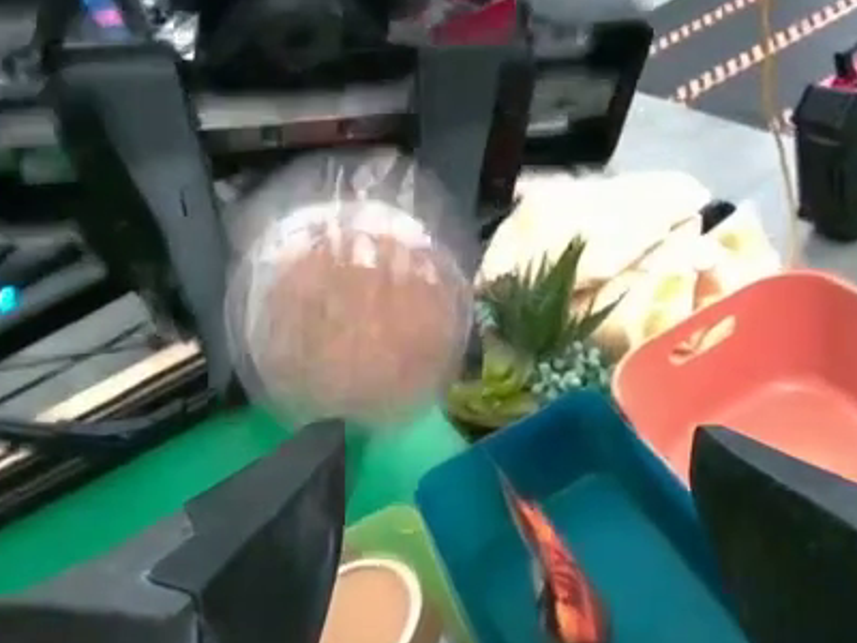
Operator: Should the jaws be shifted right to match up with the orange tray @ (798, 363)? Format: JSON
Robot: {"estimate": true}
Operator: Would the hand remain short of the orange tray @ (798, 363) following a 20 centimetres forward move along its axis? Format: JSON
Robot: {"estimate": true}
